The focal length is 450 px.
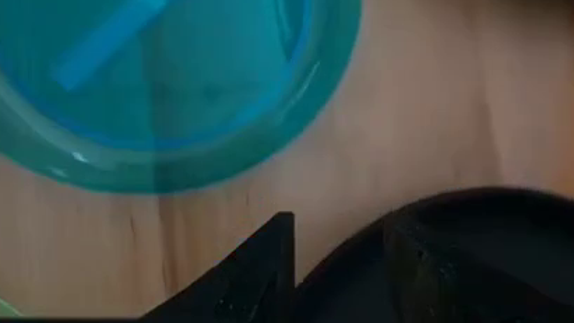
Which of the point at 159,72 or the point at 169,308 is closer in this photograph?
the point at 169,308

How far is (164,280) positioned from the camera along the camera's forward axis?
164 millimetres

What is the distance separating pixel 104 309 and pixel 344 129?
0.110m

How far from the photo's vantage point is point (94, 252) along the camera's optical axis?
161mm

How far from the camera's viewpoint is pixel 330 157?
0.584ft

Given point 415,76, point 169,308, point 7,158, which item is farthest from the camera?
point 415,76

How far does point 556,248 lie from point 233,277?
168mm

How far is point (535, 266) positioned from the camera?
18.3cm

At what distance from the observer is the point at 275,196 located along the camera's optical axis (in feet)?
0.568

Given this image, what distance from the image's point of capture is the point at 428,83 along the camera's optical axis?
18.8cm

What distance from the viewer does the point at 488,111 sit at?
191mm

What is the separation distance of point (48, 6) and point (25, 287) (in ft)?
0.328

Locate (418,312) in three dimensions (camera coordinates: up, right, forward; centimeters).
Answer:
(-2.8, 2.5, 8.4)

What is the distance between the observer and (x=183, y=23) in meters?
0.174

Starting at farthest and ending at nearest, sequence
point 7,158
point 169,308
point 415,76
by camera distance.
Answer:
point 415,76
point 7,158
point 169,308

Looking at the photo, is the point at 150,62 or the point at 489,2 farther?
the point at 489,2

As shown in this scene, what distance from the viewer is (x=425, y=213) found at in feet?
0.579

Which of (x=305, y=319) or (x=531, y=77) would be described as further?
(x=531, y=77)

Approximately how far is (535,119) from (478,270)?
14.8 centimetres

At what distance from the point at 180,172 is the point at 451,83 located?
4.62 inches

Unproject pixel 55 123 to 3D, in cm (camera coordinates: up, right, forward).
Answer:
(1.3, -8.2, 16.3)

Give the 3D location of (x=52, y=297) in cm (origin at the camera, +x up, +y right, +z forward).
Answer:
(-4.6, -8.0, 15.8)

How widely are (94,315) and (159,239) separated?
0.033 meters
